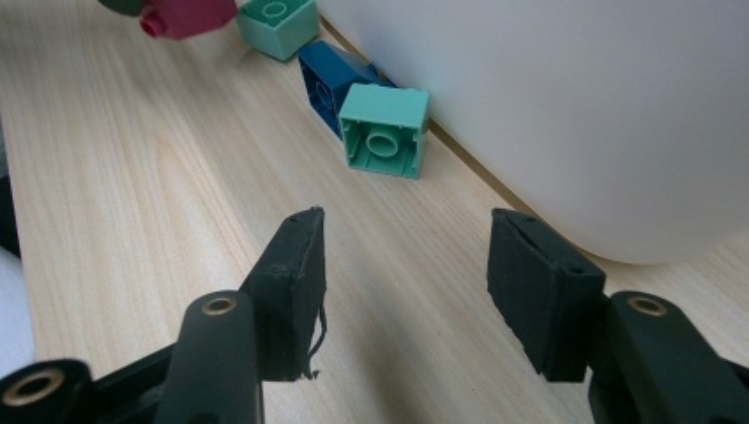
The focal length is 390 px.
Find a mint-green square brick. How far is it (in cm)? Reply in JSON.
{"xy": [384, 110], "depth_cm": 14.4}
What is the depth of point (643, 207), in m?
0.107
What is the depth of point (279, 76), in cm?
20.7
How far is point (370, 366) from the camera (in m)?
0.126
